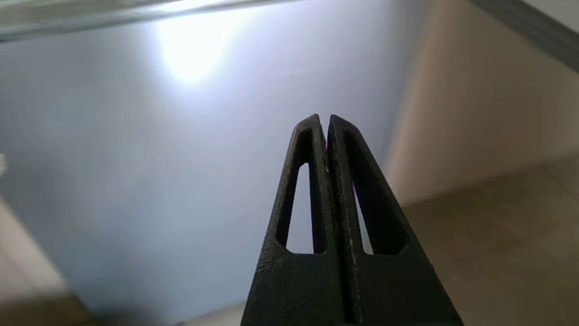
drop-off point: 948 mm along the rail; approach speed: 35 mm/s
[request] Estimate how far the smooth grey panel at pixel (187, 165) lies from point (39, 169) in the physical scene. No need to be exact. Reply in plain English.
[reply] ~0.19 m
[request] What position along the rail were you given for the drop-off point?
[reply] 948 mm
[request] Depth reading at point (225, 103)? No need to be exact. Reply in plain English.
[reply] Estimated at 0.57 m.
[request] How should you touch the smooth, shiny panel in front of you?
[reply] Press on it gently with light contact so you don't scratch its smooth surface.
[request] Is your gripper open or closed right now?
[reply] Your gripper is closed, with its fingertips together.
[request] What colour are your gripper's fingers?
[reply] Black
